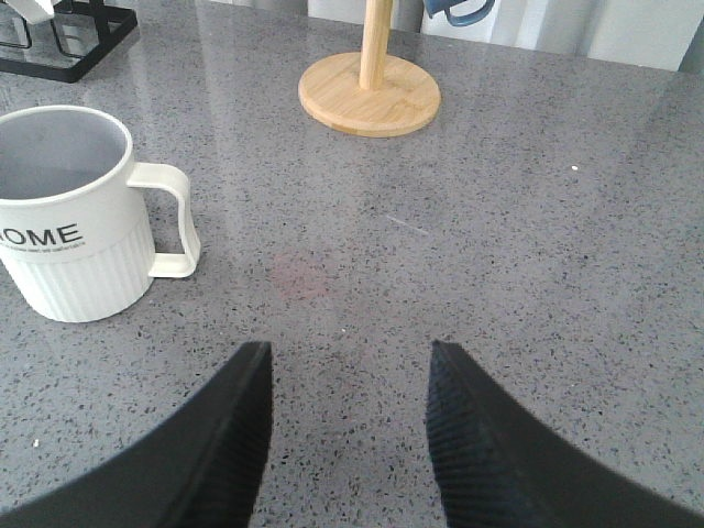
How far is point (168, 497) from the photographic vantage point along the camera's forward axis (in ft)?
0.20

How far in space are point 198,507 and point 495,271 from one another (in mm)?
320

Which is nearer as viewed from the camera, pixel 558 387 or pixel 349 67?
pixel 558 387

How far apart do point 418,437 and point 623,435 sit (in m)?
0.11

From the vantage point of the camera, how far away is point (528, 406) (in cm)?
29.7

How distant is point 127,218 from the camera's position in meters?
0.28

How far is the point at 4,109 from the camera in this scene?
437mm

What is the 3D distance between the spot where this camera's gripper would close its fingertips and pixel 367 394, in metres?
0.18

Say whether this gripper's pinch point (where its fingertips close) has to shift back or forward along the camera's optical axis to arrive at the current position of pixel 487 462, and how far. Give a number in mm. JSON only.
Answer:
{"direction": "back", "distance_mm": 40}

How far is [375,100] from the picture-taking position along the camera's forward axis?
1.562ft

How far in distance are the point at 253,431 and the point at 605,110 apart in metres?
0.52

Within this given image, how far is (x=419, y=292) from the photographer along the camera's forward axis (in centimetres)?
34.6

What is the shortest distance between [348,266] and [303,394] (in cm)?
9.6

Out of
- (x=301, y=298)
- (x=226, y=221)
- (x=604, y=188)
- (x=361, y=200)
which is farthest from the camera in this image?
(x=604, y=188)

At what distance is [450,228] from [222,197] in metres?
0.17

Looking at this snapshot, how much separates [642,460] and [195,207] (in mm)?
315

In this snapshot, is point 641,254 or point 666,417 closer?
point 666,417

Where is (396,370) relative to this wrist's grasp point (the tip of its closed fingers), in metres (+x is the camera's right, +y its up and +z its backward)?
(0.022, -0.035, -0.189)

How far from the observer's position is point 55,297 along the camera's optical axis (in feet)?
0.96

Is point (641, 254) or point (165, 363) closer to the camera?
point (165, 363)

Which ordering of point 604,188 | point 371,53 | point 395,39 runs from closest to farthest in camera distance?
point 604,188 → point 371,53 → point 395,39

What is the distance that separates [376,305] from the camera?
0.34 meters

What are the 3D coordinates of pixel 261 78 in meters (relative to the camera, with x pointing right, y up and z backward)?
(-0.089, 0.162, -0.504)

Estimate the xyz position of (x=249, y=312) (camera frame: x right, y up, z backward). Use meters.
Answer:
(-0.065, -0.036, -0.325)

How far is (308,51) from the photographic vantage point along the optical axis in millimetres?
547

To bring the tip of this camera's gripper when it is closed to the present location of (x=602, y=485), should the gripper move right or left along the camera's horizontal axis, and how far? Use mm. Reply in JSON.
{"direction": "right", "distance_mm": 29}

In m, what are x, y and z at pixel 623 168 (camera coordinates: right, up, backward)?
(0.223, 0.070, -0.453)
